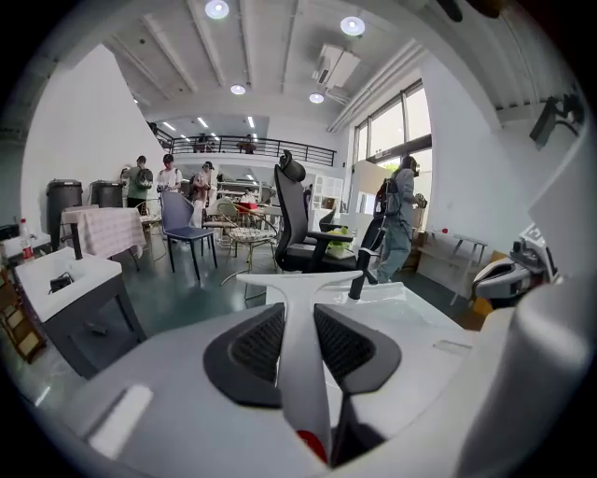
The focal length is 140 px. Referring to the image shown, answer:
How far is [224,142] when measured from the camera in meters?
5.33

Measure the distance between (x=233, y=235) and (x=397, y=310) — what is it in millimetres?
1165

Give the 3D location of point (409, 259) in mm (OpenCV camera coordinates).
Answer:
(1879, 368, 2019)

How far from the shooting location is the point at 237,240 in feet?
3.55

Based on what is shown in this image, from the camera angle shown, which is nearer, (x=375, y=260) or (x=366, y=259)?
(x=366, y=259)

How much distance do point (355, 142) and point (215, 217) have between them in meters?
5.92

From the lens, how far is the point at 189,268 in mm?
1342

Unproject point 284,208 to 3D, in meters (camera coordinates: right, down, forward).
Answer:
(-0.088, -0.176, 0.843)

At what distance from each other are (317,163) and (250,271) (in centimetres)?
578.0

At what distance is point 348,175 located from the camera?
5.11m

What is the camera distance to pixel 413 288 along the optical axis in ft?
4.88

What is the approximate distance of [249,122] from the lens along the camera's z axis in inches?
215.89

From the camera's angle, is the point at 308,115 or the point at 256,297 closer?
the point at 256,297

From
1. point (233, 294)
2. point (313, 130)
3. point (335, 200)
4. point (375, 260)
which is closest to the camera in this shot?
point (233, 294)

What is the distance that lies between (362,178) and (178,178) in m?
3.57

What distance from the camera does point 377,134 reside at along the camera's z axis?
3689 mm

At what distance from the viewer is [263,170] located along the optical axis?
579.7cm
